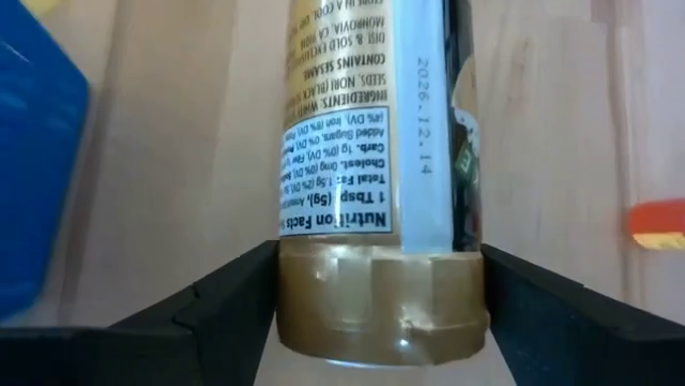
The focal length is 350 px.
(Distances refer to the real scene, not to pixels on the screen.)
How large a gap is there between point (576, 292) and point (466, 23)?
0.073 meters

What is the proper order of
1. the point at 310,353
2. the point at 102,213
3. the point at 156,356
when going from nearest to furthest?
1. the point at 156,356
2. the point at 310,353
3. the point at 102,213

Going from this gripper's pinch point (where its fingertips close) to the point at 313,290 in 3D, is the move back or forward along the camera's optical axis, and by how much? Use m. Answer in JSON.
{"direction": "back", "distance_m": 0.026}

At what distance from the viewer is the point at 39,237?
121 millimetres

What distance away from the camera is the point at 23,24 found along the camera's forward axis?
0.330 feet

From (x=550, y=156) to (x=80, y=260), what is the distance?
7.47 inches

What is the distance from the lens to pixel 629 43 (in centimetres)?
15.0

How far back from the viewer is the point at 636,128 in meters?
0.145

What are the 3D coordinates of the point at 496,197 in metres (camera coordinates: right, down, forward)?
(0.060, 0.000, 0.138)

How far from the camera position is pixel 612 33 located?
15.1 cm

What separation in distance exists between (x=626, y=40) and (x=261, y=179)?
0.554 ft

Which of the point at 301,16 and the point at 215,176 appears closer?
the point at 301,16

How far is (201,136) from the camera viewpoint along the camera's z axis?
13.8cm

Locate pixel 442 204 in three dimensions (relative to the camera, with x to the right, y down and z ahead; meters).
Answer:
(0.024, 0.002, 0.084)

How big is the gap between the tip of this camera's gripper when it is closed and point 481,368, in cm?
6.4

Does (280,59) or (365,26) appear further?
(280,59)

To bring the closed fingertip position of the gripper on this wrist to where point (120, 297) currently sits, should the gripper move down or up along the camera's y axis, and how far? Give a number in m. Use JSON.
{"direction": "down", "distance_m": 0.018}

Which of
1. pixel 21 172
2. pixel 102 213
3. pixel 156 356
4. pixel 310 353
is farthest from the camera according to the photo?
pixel 102 213

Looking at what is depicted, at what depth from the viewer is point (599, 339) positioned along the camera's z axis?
60 millimetres

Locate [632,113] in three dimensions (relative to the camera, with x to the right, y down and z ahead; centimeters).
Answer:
(12.2, -3.6, 14.5)

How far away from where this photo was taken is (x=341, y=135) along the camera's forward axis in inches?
3.46

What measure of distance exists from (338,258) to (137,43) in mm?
131

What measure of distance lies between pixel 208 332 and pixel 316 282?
0.027 meters

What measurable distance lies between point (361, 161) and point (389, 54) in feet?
0.095

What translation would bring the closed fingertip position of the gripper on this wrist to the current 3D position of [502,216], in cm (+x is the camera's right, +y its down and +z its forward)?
(5.3, -1.2, 2.8)

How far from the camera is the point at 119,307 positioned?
0.128 meters

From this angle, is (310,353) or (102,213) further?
(102,213)
